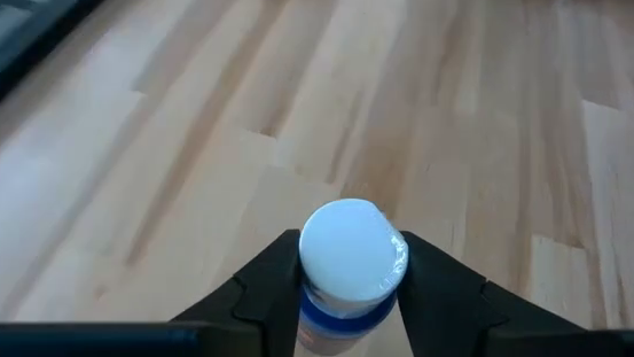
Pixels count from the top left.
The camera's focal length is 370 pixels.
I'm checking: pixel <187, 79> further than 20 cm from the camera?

Yes

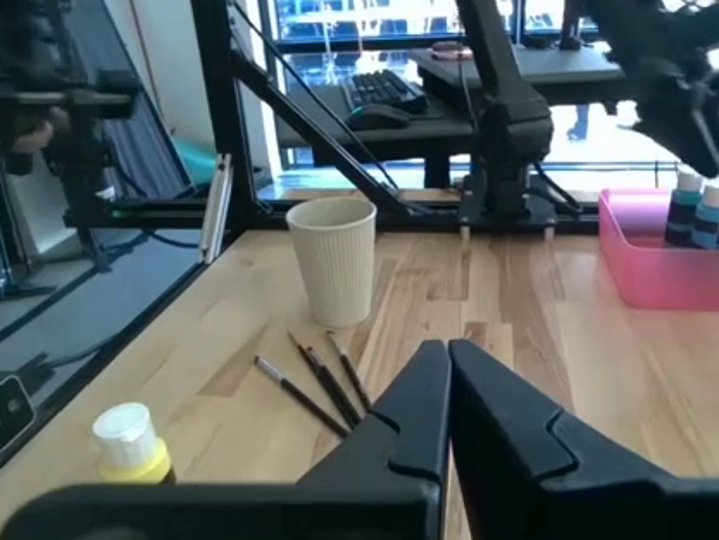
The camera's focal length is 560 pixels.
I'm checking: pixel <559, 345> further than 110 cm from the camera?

No

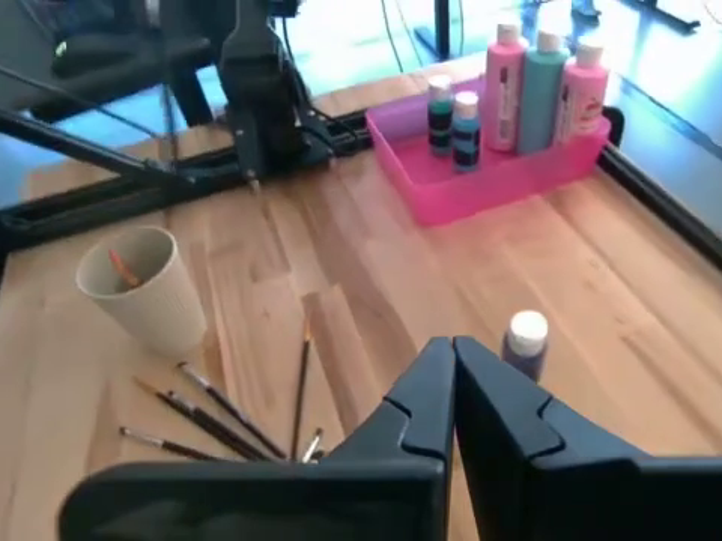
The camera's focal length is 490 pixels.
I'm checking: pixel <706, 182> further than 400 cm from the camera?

No

